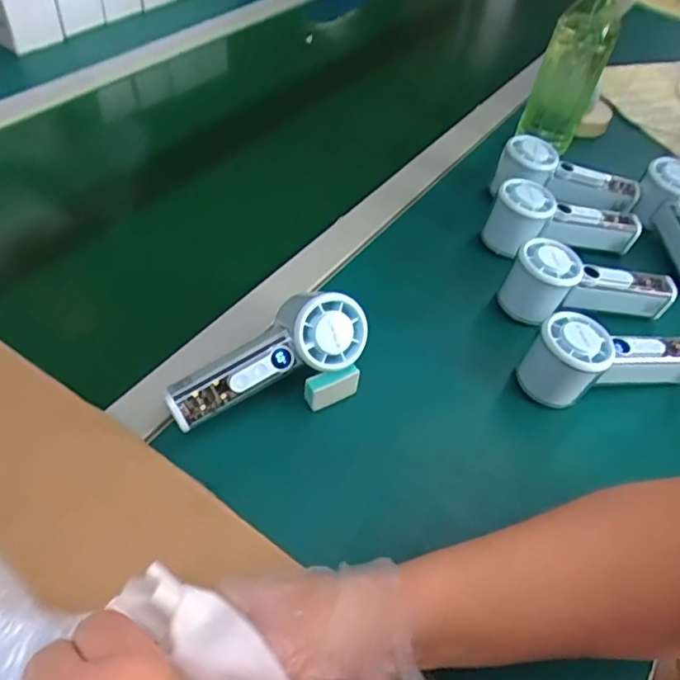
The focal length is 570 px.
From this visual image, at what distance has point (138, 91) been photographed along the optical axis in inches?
38.20

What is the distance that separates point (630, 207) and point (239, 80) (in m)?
0.759

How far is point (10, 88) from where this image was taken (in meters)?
0.791

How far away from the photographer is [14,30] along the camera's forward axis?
2.444 ft

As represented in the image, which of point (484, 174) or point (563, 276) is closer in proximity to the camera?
point (563, 276)

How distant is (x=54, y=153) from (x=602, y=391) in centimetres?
115.0

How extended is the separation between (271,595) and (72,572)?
0.167m

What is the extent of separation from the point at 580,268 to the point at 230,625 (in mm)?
392

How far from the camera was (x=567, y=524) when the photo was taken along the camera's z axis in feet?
1.061

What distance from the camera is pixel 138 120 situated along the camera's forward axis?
1135 mm

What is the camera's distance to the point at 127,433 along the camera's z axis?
0.398m

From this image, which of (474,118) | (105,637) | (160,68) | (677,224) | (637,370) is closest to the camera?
(105,637)

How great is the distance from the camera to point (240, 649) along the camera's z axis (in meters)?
0.248

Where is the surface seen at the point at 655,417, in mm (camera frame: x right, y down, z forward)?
(302, 74, 548)

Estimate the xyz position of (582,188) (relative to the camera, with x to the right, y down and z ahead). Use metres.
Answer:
(0.256, -0.160, 0.607)

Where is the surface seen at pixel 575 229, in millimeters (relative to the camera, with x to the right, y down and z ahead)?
(232, -109, 565)

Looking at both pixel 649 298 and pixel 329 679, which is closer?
pixel 329 679

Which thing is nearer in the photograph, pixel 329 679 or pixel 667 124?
pixel 329 679

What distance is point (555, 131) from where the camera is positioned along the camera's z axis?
2.152ft

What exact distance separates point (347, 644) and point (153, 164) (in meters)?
1.162

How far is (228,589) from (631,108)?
0.837 meters

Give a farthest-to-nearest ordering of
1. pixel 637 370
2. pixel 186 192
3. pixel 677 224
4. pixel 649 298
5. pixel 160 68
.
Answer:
1. pixel 186 192
2. pixel 160 68
3. pixel 677 224
4. pixel 649 298
5. pixel 637 370

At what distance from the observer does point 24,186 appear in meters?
1.224
